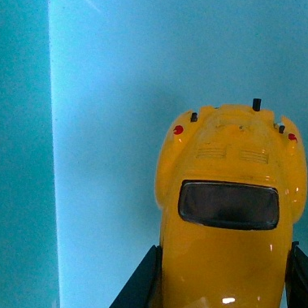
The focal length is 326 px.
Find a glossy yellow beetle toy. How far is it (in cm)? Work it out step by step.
Position in the image: (228, 226)
Opposite edges: (160, 235), (292, 235)
Span in the image = 292 - 160 = 132 px
True span: about 3.4 cm
Depth = focal length * true span / span in the image = 326 * 3.4 / 132 = 8.4 cm
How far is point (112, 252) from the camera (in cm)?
14.4
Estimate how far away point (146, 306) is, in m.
0.07
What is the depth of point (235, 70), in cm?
13.6
